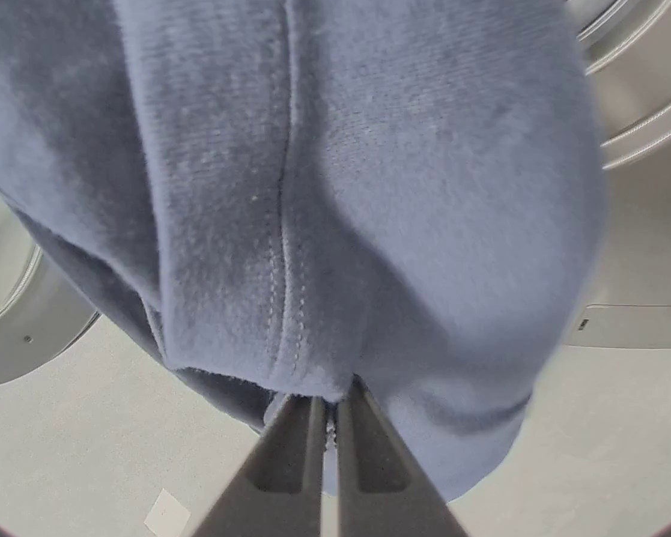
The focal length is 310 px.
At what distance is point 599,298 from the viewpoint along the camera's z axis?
230 mm

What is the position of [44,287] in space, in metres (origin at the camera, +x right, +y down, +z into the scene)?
(-0.249, 0.029, 0.208)

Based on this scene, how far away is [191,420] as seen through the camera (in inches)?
17.14

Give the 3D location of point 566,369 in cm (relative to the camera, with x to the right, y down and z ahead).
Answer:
(26.1, 12.5, 31.0)

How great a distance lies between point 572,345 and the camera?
30.8 centimetres

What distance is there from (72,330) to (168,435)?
26.9cm

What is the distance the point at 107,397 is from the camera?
20.02 inches

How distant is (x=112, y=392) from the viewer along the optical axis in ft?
1.682

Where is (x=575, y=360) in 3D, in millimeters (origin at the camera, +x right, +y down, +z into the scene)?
(274, 117, 309)

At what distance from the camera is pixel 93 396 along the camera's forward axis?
0.519 m

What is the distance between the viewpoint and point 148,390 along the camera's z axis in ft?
1.621

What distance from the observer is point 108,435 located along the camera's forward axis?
1.490 feet

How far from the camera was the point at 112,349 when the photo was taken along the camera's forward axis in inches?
23.10
